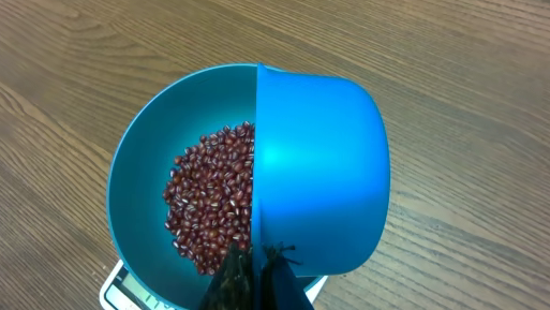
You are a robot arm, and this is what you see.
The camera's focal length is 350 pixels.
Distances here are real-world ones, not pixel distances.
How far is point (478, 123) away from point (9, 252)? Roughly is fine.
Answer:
47 centimetres.
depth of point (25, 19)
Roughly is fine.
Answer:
43 centimetres.
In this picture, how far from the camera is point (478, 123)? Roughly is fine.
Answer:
33 centimetres.
